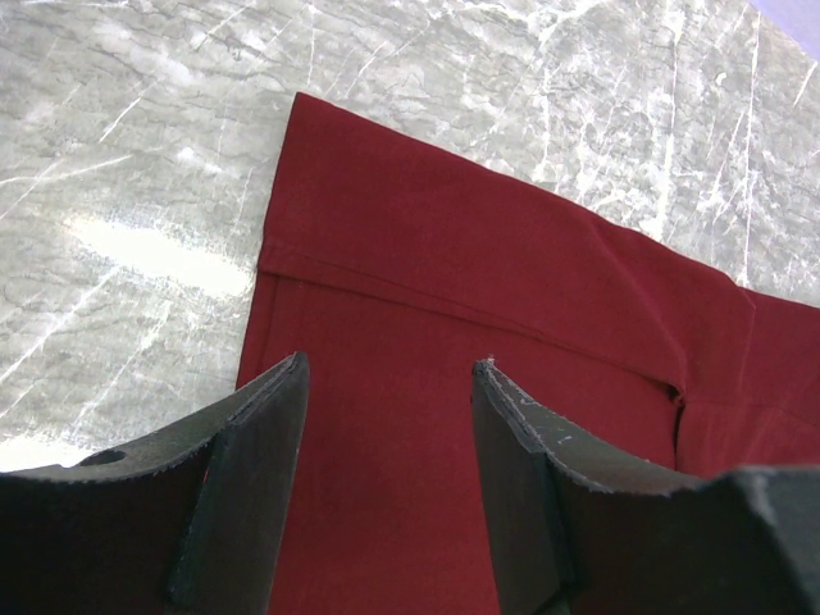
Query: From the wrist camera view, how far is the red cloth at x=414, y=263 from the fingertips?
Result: approx. 17.1 cm
